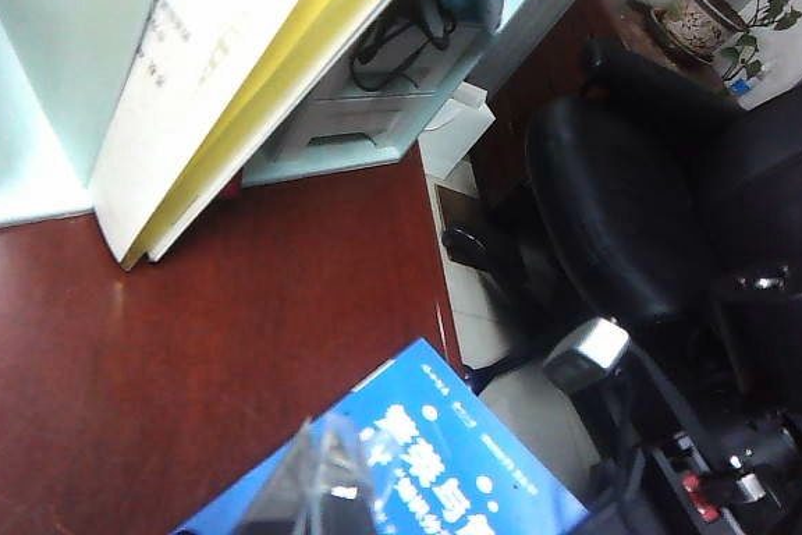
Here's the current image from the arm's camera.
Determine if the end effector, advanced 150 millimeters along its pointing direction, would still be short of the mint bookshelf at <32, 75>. yes
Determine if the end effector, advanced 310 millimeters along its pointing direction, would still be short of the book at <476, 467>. no
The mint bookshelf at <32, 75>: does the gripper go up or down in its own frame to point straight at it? down
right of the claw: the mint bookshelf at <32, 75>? no
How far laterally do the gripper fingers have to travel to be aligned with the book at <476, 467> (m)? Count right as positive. 0.060
